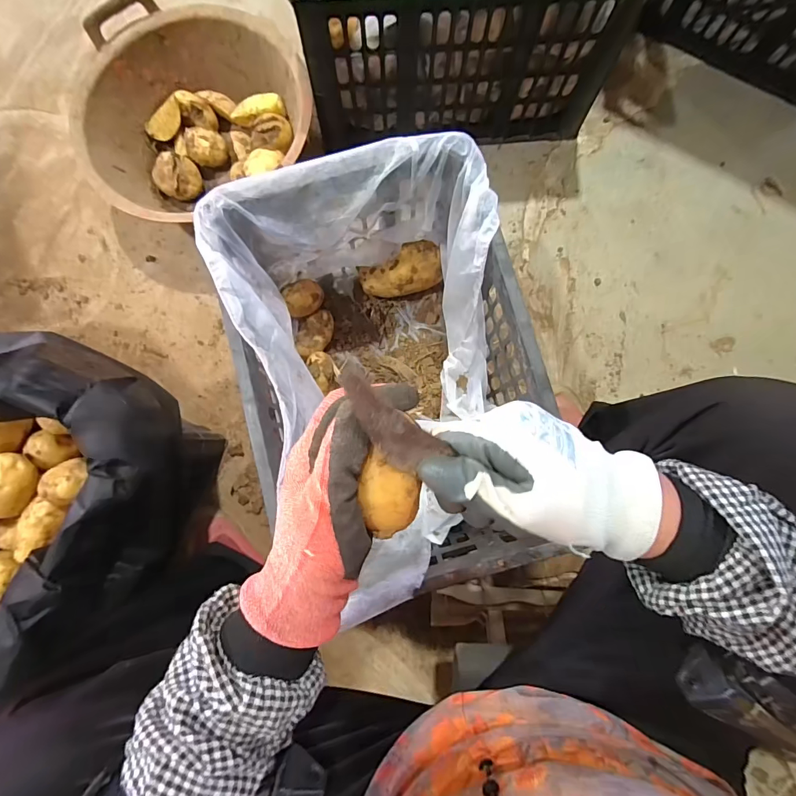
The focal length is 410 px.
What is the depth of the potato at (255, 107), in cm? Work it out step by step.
Opposite edges: (229, 118), (284, 104)
Real size ≈ 10.4 cm
Size in pixels = √((284 - 229)² + (118 - 104)²) = 57 px
Distance from the camera = focal length × real size / size in pixels = 410 × 10.4 / 57 = 74.8 cm
